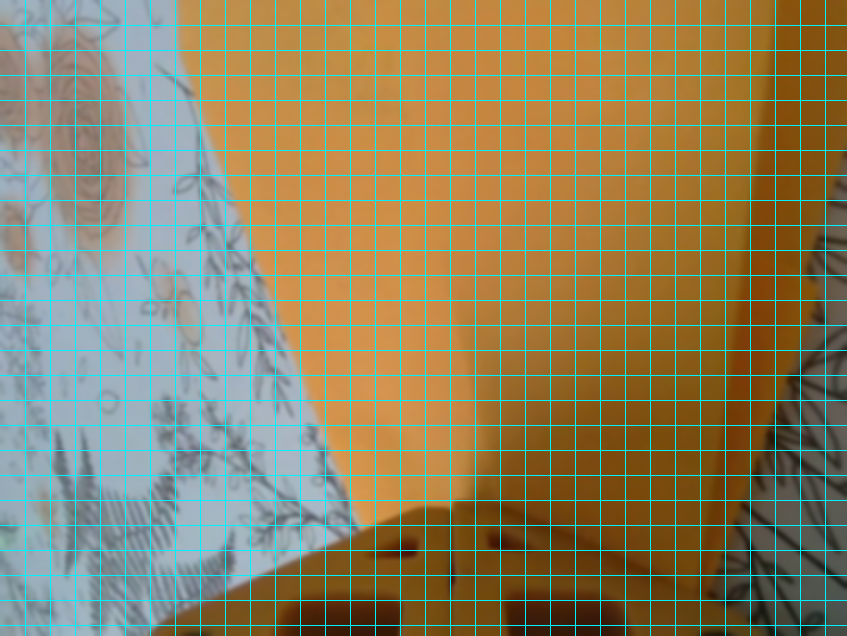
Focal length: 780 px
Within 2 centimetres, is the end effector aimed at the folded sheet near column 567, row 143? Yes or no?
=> No.
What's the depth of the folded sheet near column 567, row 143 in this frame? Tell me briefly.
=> Estimated at 7.3 centimetres.
